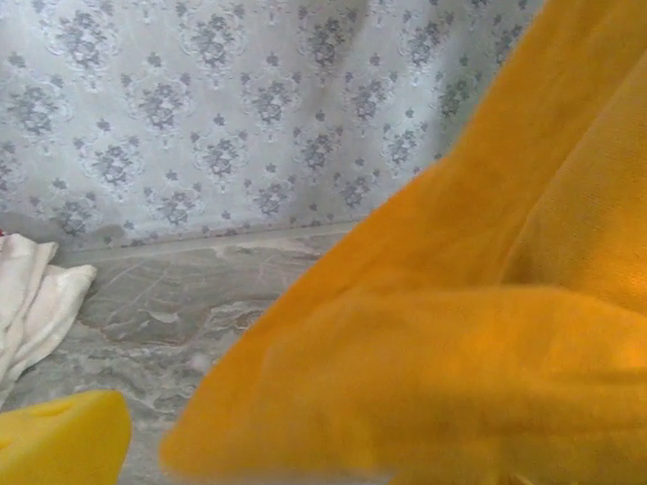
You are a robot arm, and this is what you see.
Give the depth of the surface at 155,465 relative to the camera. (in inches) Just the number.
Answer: 13.6
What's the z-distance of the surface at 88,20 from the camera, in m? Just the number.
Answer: 0.402
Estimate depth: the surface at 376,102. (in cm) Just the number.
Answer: 53.0
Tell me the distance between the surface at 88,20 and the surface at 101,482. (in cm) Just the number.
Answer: 43.2
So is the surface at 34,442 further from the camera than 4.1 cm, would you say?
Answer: Yes.
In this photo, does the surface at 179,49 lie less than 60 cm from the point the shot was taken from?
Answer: Yes.
